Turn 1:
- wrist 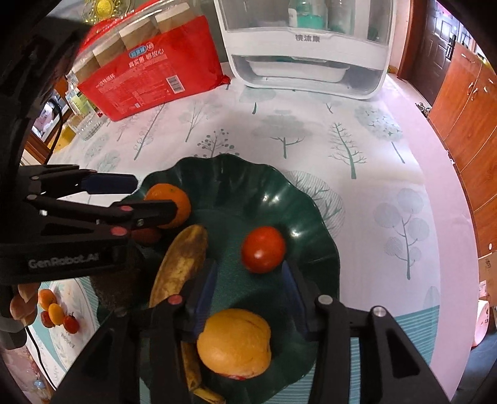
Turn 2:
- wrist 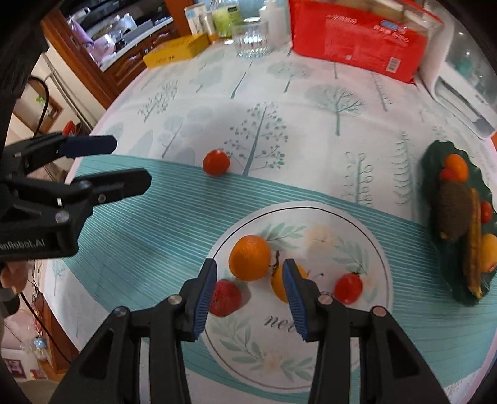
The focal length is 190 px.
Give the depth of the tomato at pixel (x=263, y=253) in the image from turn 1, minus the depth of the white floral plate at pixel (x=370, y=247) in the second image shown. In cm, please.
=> -2.9
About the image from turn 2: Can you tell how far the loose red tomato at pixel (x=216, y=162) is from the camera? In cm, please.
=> 19.9
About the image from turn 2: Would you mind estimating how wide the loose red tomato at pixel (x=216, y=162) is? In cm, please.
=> 3.0
